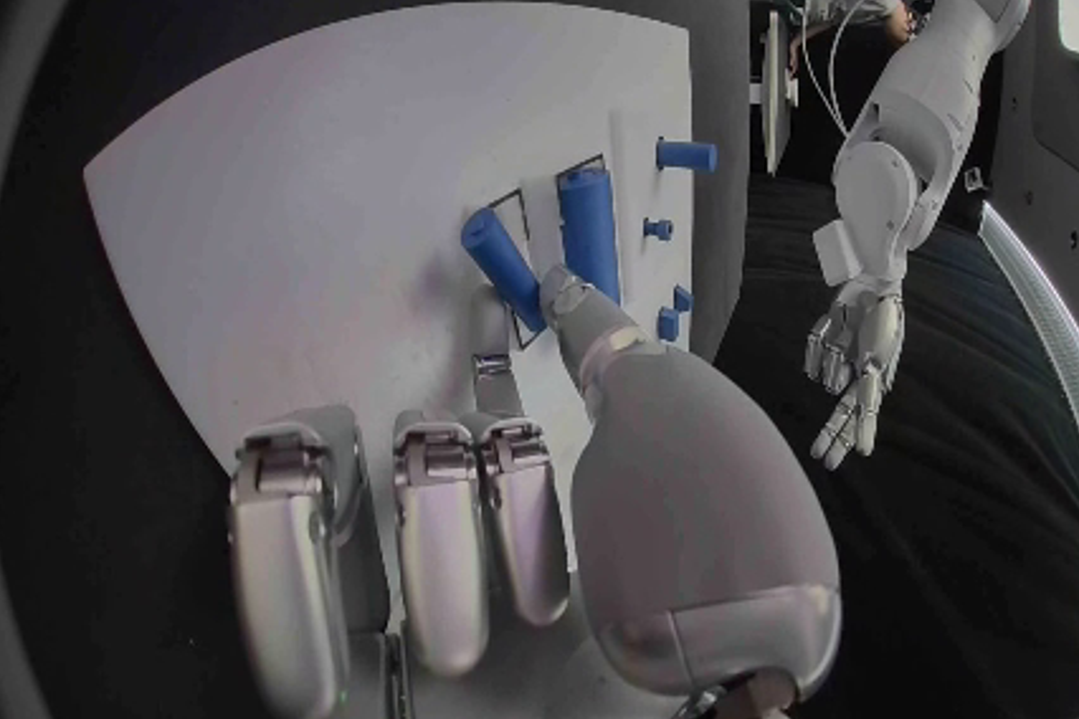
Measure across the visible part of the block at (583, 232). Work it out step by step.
Actual span: about 2.4 cm
Edges: (563, 235), (614, 230)
Span in the image = sqrt((614 - 563)^2 + (235 - 230)^2) = 51 px
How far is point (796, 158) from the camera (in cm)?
202.4
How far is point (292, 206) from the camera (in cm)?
7.4
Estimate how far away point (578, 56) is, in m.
0.153
